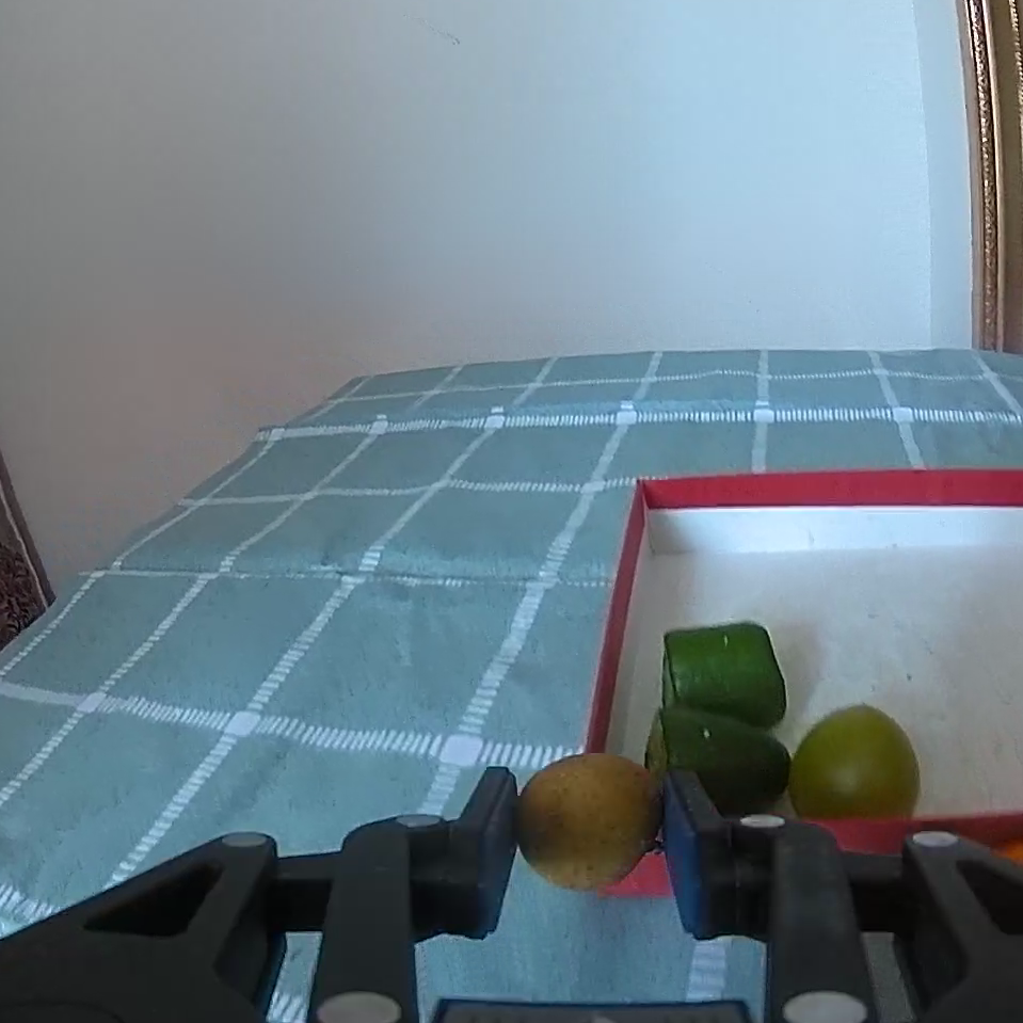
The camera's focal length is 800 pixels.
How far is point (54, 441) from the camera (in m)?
0.83
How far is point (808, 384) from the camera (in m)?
0.55
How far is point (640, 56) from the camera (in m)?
0.70
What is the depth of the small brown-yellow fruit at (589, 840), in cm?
14.7
